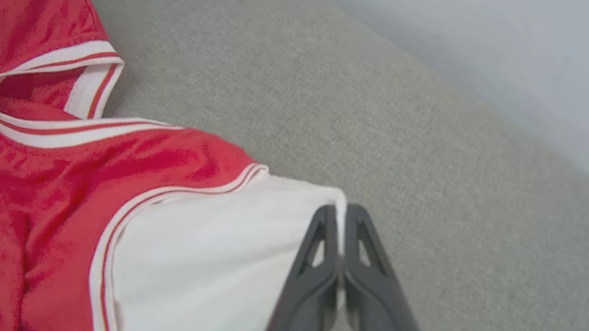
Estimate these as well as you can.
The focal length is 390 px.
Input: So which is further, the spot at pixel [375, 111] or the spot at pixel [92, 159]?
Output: the spot at pixel [375, 111]
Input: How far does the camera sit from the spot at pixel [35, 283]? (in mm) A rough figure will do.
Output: 217 millimeters
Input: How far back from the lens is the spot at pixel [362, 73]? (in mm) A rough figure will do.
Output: 335 millimeters
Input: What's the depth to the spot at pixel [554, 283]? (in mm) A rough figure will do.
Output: 275 millimeters
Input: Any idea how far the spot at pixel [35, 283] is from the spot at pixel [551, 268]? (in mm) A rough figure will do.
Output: 351 millimeters
